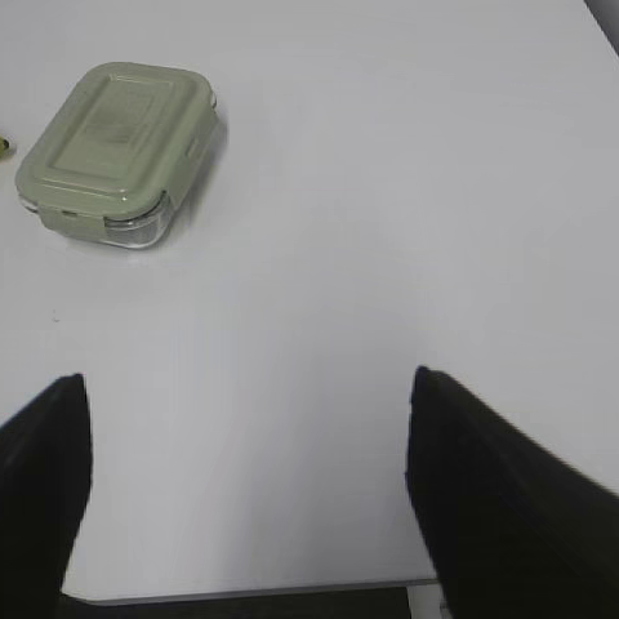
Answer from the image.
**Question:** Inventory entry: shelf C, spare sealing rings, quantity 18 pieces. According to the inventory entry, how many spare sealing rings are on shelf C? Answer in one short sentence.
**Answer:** There are 18 pieces on shelf C.

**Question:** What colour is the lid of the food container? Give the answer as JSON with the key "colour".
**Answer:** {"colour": "green"}

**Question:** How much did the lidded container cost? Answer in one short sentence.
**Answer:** The photo can't tell us what the container cost.

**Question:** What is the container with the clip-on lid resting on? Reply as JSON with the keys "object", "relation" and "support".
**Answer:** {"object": "container", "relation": "on", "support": "table"}

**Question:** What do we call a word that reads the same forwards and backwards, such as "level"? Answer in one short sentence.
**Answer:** It is called a palindrome.

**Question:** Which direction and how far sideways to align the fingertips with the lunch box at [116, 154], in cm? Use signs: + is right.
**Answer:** -7.9

